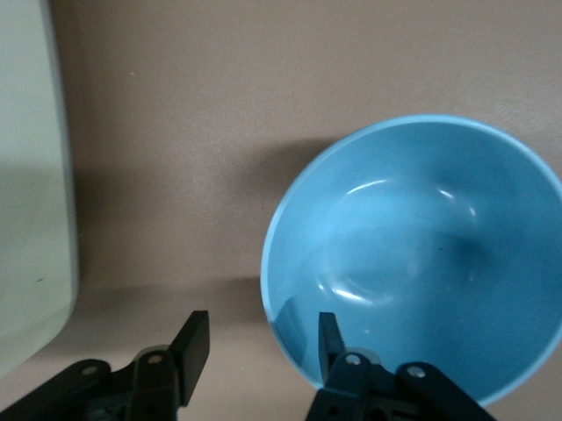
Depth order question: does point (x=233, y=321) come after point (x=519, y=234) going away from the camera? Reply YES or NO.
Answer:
YES.
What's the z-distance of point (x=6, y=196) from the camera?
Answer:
~13.0 cm.
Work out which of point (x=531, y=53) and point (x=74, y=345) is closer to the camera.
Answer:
Point (x=531, y=53).
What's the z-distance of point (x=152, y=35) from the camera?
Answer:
~18.1 cm.
